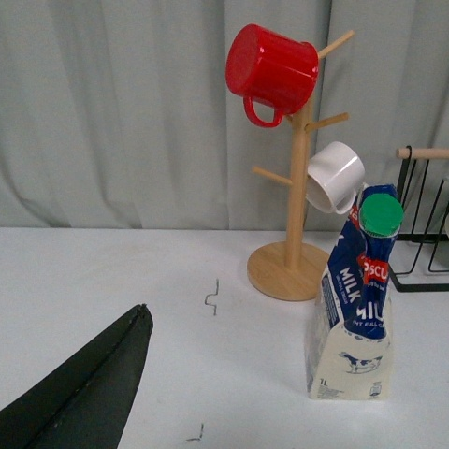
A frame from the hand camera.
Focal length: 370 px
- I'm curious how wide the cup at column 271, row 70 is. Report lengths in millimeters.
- 92 millimeters
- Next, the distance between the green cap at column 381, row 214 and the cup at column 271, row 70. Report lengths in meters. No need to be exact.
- 0.18 meters
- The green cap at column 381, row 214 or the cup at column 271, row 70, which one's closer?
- the green cap
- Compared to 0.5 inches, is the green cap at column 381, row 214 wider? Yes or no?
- yes
